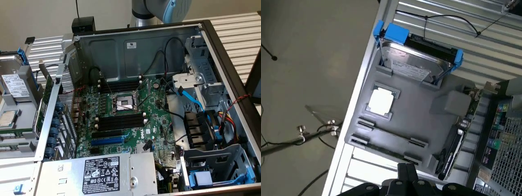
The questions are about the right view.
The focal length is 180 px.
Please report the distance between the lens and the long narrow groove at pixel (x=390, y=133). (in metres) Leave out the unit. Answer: 0.343
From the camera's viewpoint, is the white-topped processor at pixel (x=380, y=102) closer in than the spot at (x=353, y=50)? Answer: Yes.
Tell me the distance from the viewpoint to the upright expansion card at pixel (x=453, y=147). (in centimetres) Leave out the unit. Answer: 28.2
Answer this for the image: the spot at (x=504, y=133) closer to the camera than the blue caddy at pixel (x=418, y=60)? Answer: No.
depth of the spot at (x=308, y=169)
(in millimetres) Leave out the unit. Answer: 1169
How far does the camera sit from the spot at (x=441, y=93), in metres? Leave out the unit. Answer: 0.364
